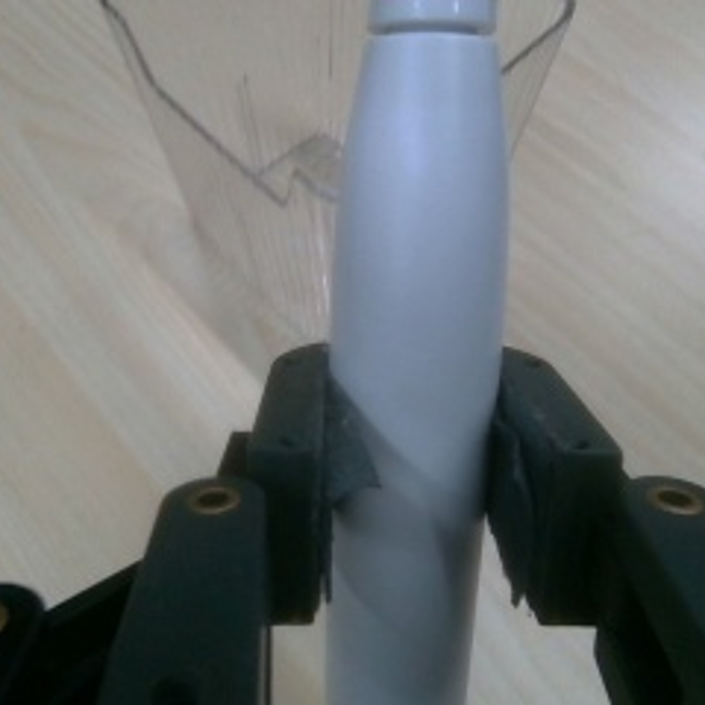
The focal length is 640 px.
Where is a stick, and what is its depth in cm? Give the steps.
Position in the image: (415, 295)
Edges: (330, 349), (500, 356)
Size in pixels = √((500 - 330)² + (356 - 349)²) = 170 px
Physical size ≈ 2.4 cm
Distance = focal length × physical size / size in pixels = 640 × 2.4 / 170 = 9.0 cm
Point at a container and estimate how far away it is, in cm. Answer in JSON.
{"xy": [295, 133], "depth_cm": 29.3}
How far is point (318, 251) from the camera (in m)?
0.18
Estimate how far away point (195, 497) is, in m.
0.07
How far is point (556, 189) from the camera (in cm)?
29.1
